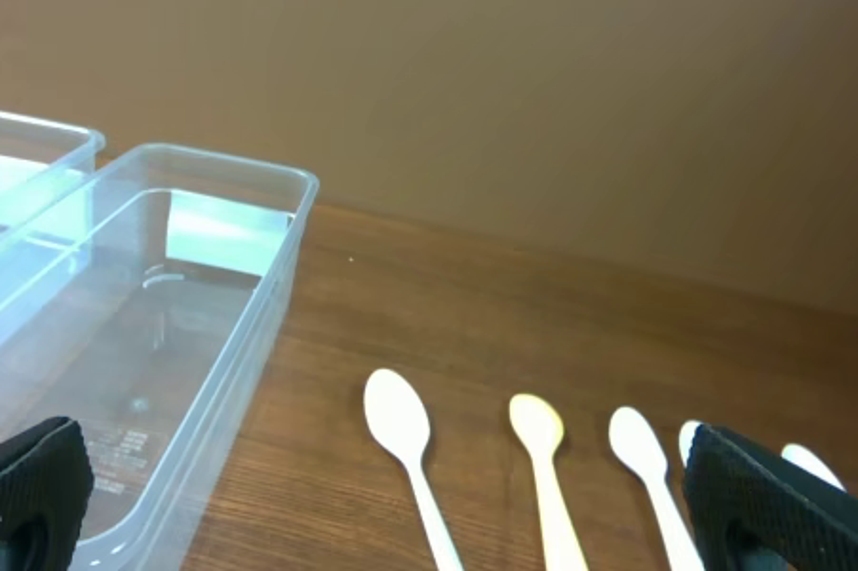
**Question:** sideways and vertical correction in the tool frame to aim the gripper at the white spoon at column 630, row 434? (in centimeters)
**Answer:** 15.0 centimeters to the right / 20.4 centimeters down

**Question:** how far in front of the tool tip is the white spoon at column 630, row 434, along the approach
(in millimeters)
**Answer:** 221 millimeters

